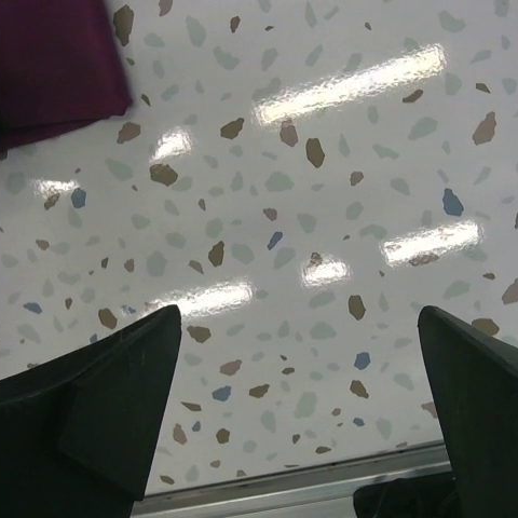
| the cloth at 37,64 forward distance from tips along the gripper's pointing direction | 209 millimetres |
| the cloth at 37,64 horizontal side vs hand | left |
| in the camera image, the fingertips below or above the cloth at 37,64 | below |
